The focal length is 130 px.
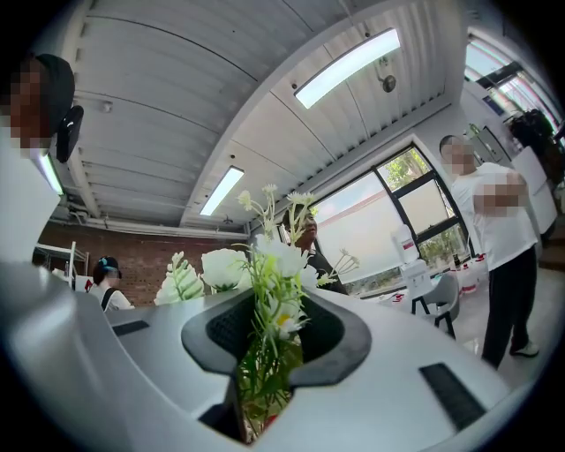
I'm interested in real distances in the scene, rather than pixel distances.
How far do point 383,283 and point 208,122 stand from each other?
11.749ft

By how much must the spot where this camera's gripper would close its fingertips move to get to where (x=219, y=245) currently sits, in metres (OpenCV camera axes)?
(-1.631, 0.581, 3.295)

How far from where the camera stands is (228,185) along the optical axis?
1730 mm

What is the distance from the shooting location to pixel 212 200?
192.9 centimetres

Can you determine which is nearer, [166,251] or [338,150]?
[338,150]

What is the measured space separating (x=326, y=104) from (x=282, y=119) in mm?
586

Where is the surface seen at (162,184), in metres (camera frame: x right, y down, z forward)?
(-1.911, -0.612, 1.727)

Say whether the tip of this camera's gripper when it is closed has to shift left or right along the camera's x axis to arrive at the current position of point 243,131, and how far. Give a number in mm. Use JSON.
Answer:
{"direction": "left", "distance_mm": 446}

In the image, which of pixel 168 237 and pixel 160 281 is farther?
pixel 168 237

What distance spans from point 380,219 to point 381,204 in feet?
0.912

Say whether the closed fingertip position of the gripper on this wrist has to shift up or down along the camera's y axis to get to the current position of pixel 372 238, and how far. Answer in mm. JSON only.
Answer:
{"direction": "down", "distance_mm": 248}

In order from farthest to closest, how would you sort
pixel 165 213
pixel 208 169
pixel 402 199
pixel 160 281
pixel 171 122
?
1. pixel 165 213
2. pixel 160 281
3. pixel 402 199
4. pixel 208 169
5. pixel 171 122

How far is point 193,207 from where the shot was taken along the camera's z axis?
252.1 centimetres

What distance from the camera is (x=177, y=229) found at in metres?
2.409

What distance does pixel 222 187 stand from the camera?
1.728 m

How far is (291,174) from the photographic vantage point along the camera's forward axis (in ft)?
7.911

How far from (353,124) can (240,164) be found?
1.823 metres

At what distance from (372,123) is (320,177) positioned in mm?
1324

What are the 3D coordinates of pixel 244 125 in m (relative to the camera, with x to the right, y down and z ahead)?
(-0.428, -1.152, 1.363)

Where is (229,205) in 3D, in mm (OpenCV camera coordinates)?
(-1104, -379, 2832)

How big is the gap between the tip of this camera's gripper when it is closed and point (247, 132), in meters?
1.834

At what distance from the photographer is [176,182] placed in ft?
5.889

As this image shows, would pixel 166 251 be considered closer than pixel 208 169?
No

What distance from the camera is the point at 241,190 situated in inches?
97.69

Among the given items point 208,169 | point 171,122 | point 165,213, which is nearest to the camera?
point 171,122

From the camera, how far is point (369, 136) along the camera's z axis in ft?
5.985

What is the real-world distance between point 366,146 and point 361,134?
0.245 metres
